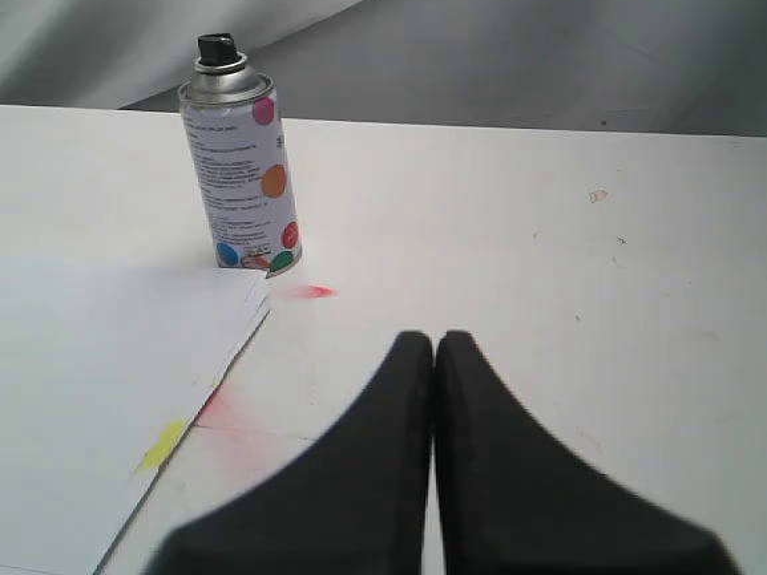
<question>Along whichever side is longest, how long is the can at (241, 175)? No need to be exact.</question>
<answer>about 16 centimeters</answer>
<question>Give an estimate of the distance between the can at (241, 175) and the nozzle at (216, 47). No need to be exact.</question>
<answer>about 8 centimeters</answer>
<question>Determine whether the can at (241, 175) is narrower than 3 centimeters.</question>
<answer>nope</answer>
